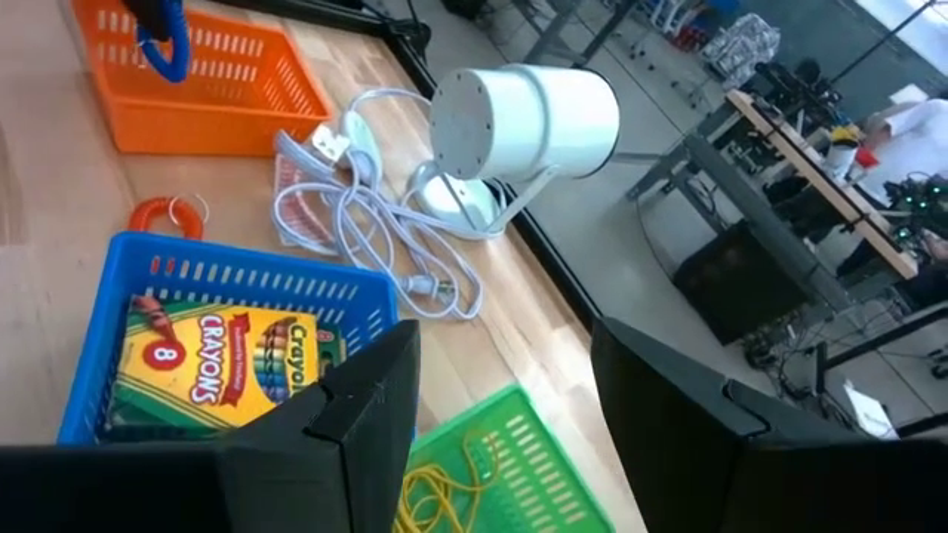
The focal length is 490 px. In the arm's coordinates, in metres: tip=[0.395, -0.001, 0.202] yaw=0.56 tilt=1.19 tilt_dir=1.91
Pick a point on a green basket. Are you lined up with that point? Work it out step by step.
Green basket: at (495, 467)
Spot straight below the gripper: below the image
Error right in the image ≈ 0.123 m
Error up in the image ≈ 0.072 m
Image right, in the arm's axes = (cos(yaw), sin(yaw)) = (cos(0.56), sin(0.56)) = (0.847, 0.531)
Image up, in the arm's axes = (-sin(yaw), cos(yaw)) = (-0.531, 0.847)
Move = error right · image right + error up · image up = 0.123 · (0.847, 0.531) + 0.072 · (-0.531, 0.847) = (0.066, 0.126) m
Goal = tip + move = (0.395, -0.001) + (0.066, 0.126) = (0.461, 0.125) m
Length of the move = √(0.066² + 0.126²) = 0.142 m
Lined up (within 0.02 m)? 0.142 ≥ 0.02, so no
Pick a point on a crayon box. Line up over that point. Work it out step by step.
Crayon box: at (208, 363)
Spot straight below the gripper: below the image
Error right in the image ≈ -0.071 m
Error up in the image ≈ 0.073 m
Image right, in the arm's axes = (cos(yaw), sin(yaw)) = (cos(0.56), sin(0.56)) = (0.847, 0.531)
Image up, in the arm's axes = (-sin(yaw), cos(yaw)) = (-0.531, 0.847)
Move = error right · image right + error up · image up = -0.071 · (0.847, 0.531) + 0.073 · (-0.531, 0.847) = (-0.099, 0.024) m
Goal = tip + move = (0.395, -0.001) + (-0.099, 0.024) = (0.296, 0.023) m
Length of the move = √((-0.099)² + 0.024²) = 0.102 m
Lined up to begin with (within 0.02 m)? 0.102 ≥ 0.02, so no
